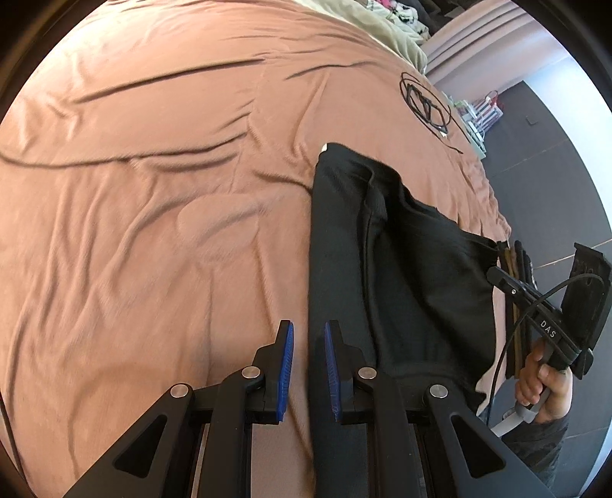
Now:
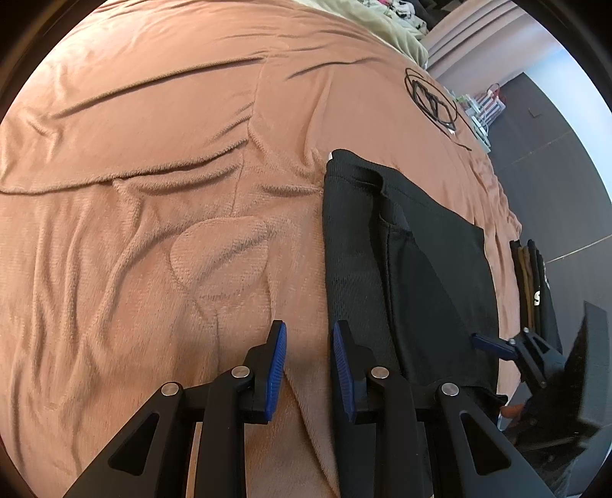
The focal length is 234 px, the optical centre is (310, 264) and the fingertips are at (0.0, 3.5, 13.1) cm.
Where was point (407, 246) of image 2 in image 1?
[385, 233]
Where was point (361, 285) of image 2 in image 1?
[341, 262]
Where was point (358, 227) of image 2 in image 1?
[344, 212]
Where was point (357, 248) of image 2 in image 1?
[341, 229]
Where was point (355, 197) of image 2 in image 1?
[344, 186]
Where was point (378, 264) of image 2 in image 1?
[358, 245]
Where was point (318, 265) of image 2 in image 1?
[302, 237]
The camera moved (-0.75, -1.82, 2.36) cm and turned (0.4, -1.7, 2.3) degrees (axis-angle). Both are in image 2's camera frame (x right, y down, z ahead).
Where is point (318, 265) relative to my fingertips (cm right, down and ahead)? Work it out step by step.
Same point in image 1: (302, 237)
Lens distortion: small
With the camera's turn undone = (302, 237) rotated by (-0.4, 1.7, -2.3) degrees = (308, 239)
Shift in y = 239 - 265 = -26 px
Pixels from centre = 239 - 264 = -25 px
Depth = (focal length * move down - pixels from centre * move ahead) / shift = (234 * (-1.82) - (-25) * 2.36) / (-26) = (-425.88 - (-59)) / (-26) = -366.88 / (-26) = 14.1 cm
Right of the camera = (x - centre x) * depth / focal length = (318 - 310) * 14.1 / 234 = 0.5 cm
Down from the camera = (y - centre y) * depth / focal length = (265 - 264) * 14.1 / 234 = 0.1 cm
From the fingertips = (right, down, depth) - fingertips = (0.5, 0.1, 14.1) - (0.0, 3.5, 13.1) = (0.5, -3.4, 1.0) cm
Between the fingers? no
